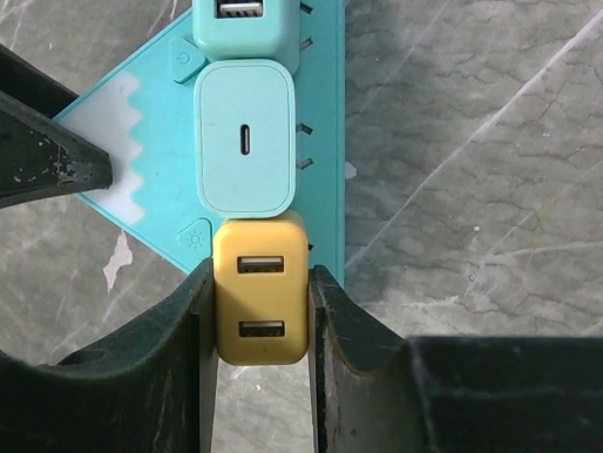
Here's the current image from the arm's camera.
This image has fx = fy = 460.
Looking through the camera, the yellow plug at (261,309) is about 12.9 centimetres away.
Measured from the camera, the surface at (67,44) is 26.5 centimetres away.
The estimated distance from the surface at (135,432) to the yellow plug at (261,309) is 6.5 centimetres.
